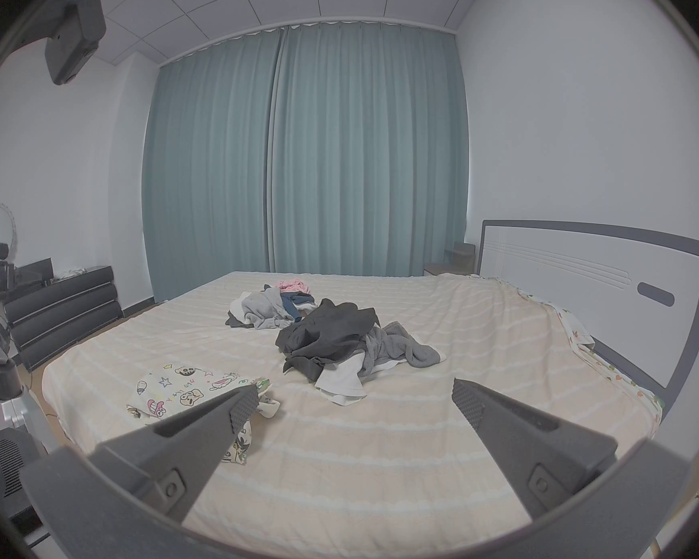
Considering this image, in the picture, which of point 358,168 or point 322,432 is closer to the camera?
point 322,432

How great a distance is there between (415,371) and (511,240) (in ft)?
3.590

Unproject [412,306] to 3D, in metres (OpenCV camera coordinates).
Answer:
(0.292, 0.123, 0.932)

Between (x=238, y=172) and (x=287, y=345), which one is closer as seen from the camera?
(x=287, y=345)

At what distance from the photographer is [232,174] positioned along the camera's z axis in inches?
63.70

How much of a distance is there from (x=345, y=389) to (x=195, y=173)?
2.285 metres

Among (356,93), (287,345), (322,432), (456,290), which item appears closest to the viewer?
(322,432)

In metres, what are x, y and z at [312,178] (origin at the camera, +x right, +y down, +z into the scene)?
(-0.310, -0.837, 1.626)

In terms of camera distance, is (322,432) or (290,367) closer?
(322,432)

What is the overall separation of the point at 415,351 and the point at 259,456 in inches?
17.08

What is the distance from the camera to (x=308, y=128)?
4.966 feet

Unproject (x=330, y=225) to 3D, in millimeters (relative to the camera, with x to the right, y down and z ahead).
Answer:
(-161, -455, 1731)

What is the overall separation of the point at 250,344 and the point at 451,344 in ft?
2.091

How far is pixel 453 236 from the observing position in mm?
1755

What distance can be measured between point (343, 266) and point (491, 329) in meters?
1.355

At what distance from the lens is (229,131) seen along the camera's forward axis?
1501 mm

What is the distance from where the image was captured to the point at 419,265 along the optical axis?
1.838 m

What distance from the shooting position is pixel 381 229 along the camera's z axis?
68.30 inches

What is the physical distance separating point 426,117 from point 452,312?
1700 millimetres

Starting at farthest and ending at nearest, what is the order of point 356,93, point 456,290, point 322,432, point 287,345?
point 356,93
point 456,290
point 287,345
point 322,432

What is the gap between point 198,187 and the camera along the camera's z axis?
5.407 ft

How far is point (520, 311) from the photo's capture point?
626 mm

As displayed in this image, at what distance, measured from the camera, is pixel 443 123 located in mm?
1483
